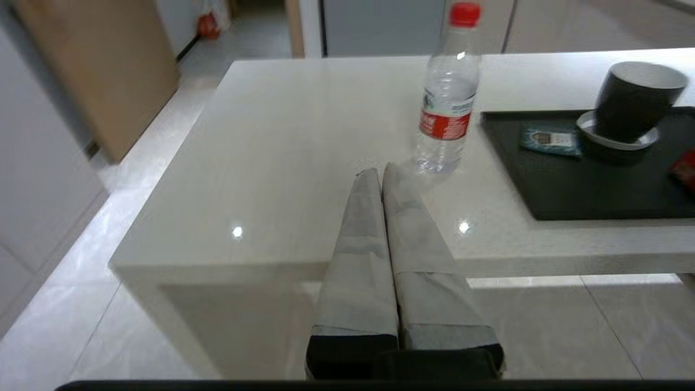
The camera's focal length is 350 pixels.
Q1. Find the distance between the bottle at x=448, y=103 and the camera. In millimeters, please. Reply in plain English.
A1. In this image, the depth of the bottle at x=448, y=103 is roughly 418 mm.

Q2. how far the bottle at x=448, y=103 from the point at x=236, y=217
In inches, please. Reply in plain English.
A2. Measured in 3D, the distance from the bottle at x=448, y=103 to the point at x=236, y=217 is 11.5 in.

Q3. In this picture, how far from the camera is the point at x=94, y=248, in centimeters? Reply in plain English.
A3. The estimated depth of the point at x=94, y=248 from the camera is 152.6 cm.

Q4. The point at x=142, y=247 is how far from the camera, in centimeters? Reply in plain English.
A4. The depth of the point at x=142, y=247 is 39.6 cm.

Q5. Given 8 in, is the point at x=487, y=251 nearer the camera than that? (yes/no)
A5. no

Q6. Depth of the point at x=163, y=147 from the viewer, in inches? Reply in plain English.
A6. The point at x=163, y=147 is at a depth of 83.7 in.

